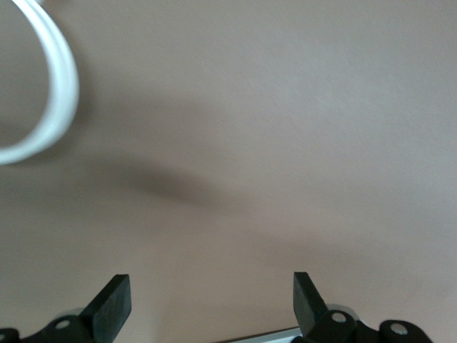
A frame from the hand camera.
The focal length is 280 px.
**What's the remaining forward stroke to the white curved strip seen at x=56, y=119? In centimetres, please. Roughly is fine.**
9 centimetres

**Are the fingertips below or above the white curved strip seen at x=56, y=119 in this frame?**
below

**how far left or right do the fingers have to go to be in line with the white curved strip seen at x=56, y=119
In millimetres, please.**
left 146 millimetres

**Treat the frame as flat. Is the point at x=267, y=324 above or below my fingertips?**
below

